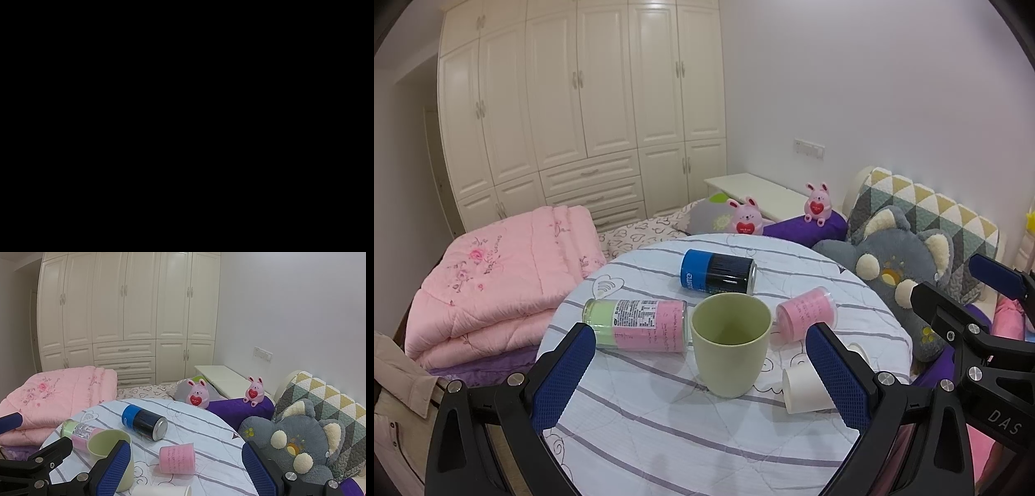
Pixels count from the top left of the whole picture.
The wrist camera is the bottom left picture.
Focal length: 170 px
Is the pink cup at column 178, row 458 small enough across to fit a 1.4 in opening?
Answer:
no
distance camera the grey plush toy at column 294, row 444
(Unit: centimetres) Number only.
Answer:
62.3
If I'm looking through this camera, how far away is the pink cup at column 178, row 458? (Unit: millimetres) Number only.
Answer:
298
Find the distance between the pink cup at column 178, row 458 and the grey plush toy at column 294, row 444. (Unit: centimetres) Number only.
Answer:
60.8
